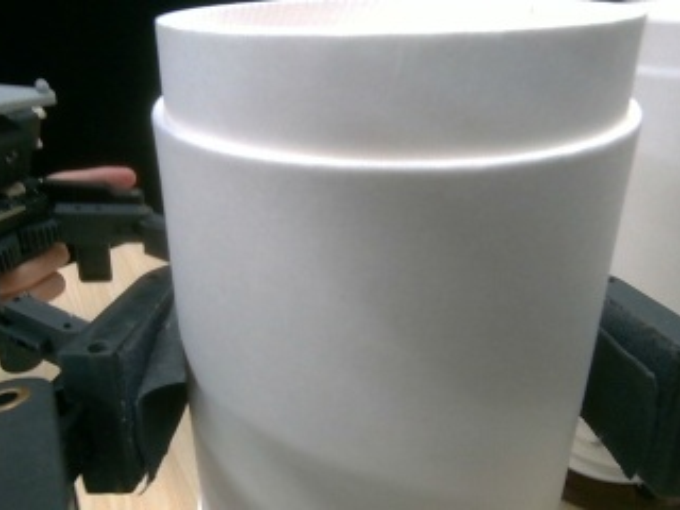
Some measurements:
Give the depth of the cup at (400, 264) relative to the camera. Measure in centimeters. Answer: approx. 4.7 cm
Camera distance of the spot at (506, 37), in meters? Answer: approx. 0.040 m
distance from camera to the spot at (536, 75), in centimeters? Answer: approx. 4.2 cm
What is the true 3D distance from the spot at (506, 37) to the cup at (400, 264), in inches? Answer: approx. 0.9 in
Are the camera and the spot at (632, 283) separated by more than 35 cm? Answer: nope
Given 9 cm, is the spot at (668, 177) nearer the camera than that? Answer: nope
